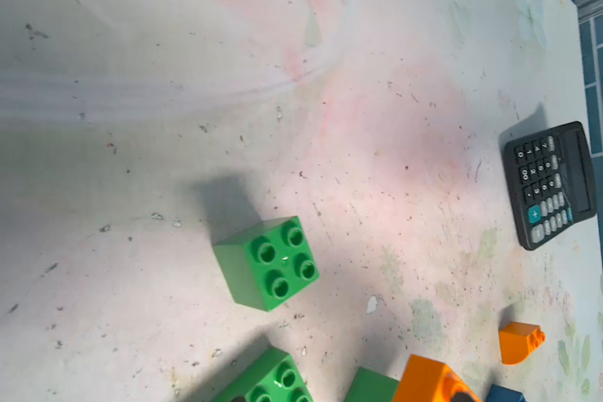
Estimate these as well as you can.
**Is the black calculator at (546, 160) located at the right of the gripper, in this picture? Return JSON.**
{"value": true}

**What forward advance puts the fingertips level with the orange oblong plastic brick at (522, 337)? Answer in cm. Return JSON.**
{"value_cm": 18.2}

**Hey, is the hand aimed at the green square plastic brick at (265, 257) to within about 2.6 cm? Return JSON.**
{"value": false}

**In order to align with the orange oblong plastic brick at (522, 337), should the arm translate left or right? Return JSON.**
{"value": "right"}

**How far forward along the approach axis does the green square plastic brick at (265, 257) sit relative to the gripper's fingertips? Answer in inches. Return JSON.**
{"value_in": 2.6}

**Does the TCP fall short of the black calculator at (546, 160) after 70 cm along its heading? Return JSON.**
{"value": false}

